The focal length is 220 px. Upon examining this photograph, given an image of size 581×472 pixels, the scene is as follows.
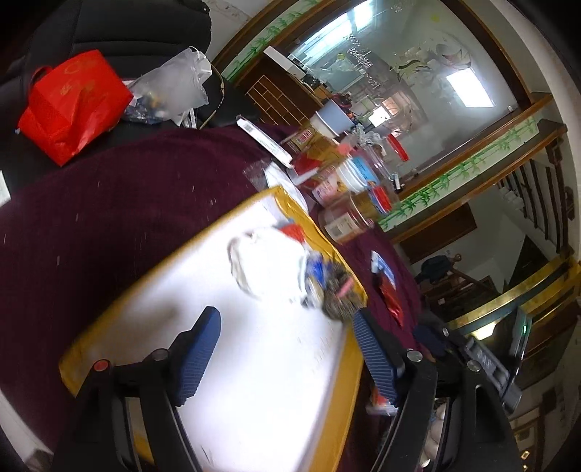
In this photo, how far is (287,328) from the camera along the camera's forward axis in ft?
0.778

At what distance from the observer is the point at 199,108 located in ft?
2.466

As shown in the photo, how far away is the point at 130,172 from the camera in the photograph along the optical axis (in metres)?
0.172

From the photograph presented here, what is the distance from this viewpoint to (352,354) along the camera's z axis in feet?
0.885

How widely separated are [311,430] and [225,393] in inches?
4.55

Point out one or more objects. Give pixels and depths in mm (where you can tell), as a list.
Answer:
- red bag (72, 105)
- white cloth (265, 261): 227 mm

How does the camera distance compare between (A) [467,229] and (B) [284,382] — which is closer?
(B) [284,382]

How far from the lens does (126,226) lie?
0.154 metres

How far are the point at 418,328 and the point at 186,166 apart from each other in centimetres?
36.0

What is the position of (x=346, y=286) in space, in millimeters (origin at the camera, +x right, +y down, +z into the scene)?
(82, 50, 298)

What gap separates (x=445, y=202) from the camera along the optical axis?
3.838 feet

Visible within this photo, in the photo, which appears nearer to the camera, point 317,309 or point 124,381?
point 124,381

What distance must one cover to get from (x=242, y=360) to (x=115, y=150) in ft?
0.813

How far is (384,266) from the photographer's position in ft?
1.880

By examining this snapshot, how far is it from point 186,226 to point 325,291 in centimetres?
19.2

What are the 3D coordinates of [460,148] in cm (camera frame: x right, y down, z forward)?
(106.2, -61.9, 94.5)

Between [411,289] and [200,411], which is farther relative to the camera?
[411,289]

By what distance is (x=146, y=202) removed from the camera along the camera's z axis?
0.177 m
